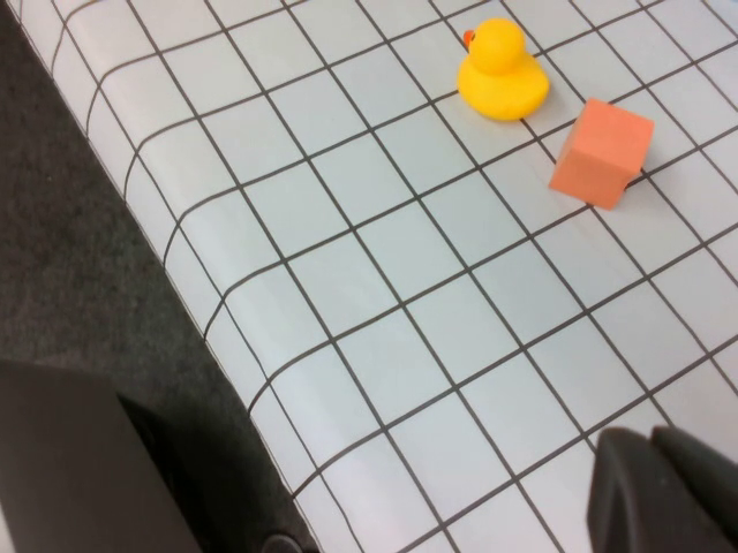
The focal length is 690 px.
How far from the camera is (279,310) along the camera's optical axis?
347 mm

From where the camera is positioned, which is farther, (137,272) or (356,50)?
(137,272)

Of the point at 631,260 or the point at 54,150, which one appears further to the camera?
the point at 54,150

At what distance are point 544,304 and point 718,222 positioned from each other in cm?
11.3

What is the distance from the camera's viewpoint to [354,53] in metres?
0.41

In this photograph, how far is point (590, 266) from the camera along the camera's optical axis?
368mm

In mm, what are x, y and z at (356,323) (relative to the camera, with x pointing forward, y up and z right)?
(346, -19, -1)

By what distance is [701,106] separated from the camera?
0.41 meters

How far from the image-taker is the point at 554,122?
0.40m

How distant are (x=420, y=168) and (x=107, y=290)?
0.72 m

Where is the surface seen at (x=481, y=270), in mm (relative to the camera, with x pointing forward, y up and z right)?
(363, 7, 63)

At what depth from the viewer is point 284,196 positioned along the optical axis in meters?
0.37

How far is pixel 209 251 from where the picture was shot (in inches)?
14.22

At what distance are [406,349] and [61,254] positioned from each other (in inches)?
31.47

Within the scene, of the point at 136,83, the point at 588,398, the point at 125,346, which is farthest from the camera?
the point at 125,346

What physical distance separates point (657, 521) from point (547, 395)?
0.864 feet

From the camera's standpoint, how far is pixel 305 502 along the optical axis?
1.077 ft

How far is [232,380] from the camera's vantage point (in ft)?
1.18

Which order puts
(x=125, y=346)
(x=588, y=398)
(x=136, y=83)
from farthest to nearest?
(x=125, y=346)
(x=136, y=83)
(x=588, y=398)

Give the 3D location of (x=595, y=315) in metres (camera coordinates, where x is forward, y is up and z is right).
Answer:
(0.358, -0.016, 0.120)

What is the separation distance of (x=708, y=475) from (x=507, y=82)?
0.32 m

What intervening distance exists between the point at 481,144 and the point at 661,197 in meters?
0.10

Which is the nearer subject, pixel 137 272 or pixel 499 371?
pixel 499 371
